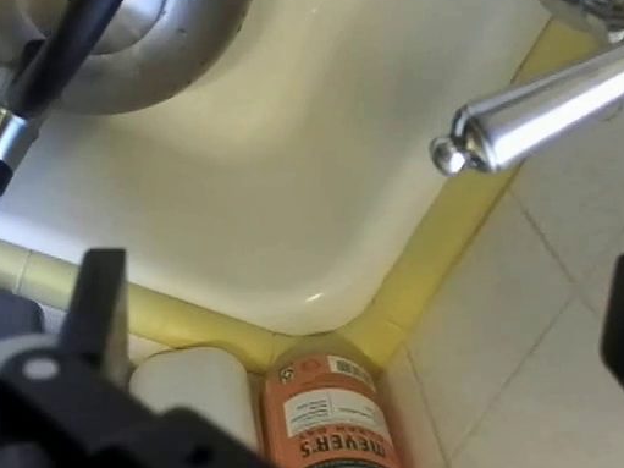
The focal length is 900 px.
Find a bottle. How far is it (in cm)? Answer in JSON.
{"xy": [333, 412], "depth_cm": 46.0}
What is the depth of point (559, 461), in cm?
36.8
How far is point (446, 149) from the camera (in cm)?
24.2
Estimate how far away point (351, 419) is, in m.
0.46
